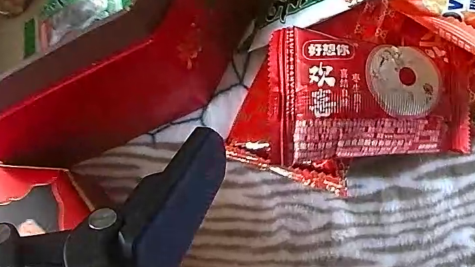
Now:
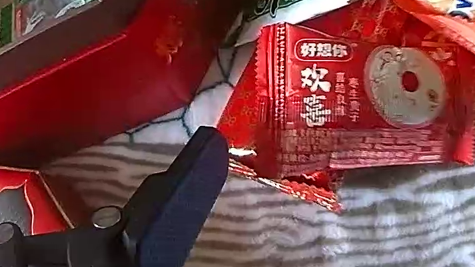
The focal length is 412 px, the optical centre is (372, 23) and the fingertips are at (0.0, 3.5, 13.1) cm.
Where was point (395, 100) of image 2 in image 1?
[394, 93]
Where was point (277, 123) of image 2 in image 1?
[288, 116]
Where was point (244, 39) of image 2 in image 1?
[257, 44]
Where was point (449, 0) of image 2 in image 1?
[442, 2]
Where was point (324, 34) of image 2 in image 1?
[328, 36]
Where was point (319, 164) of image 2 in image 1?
[326, 152]
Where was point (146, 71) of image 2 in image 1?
[167, 76]
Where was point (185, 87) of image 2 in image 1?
[203, 89]
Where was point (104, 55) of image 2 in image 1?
[127, 62]
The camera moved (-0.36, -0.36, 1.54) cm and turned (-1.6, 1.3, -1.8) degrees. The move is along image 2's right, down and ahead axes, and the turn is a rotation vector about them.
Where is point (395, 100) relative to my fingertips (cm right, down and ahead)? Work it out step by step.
Same point in image 1: (394, 93)
Lens distortion: small
Without the rotation = (394, 93) rotated by (1.6, -1.3, 1.8) degrees = (383, 82)
Shift in y = 82 - 100 = -18 px
Pixels from centre = 82 - 23 = 59 px
Depth = (focal length · move down - pixels from centre · move ahead) / shift = (412 · (-0.36) - 59 · 1.54) / (-18) = (-148.32 - 90.86) / (-18) = -239.18 / (-18) = 13.3 cm
Right of the camera = (x - centre x) · depth / focal length = (395 - 372) · 13.3 / 412 = 0.7 cm
Down from the camera = (y - centre y) · depth / focal length = (100 - 23) · 13.3 / 412 = 2.5 cm
Offset = (right, down, depth) - fingertips = (0.7, 2.5, 13.3) - (0.0, 3.5, 13.1) = (0.7, -1.0, 0.2) cm
Between the fingers? yes
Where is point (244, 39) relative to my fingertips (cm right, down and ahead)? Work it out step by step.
Same point in image 1: (257, 44)
Lens distortion: small
Without the rotation = (257, 44) rotated by (1.6, -1.3, 1.8) degrees = (247, 29)
Shift in y = 29 - 39 = -10 px
Pixels from centre = 29 - 23 = 6 px
Depth = (focal length · move down - pixels from centre · move ahead) / shift = (412 · (-0.36) - 6 · 1.54) / (-10) = (-148.32 - 9.24) / (-10) = -157.56 / (-10) = 15.8 cm
Right of the camera ≈ -5.1 cm
Down from the camera ≈ 0.7 cm
Offset = (right, down, depth) - fingertips = (-5.1, 0.7, 15.8) - (0.0, 3.5, 13.1) = (-5.1, -2.8, 2.7) cm
Between the fingers? no
